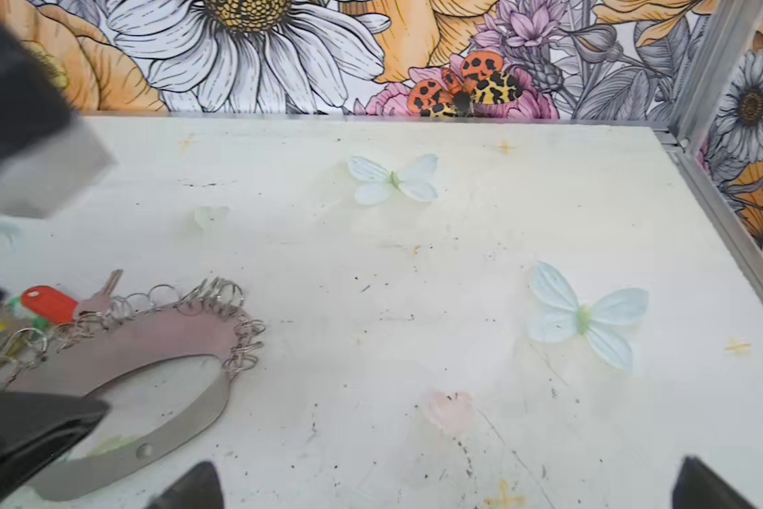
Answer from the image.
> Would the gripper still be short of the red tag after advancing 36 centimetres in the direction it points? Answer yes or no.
No
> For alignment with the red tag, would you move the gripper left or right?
The answer is left.
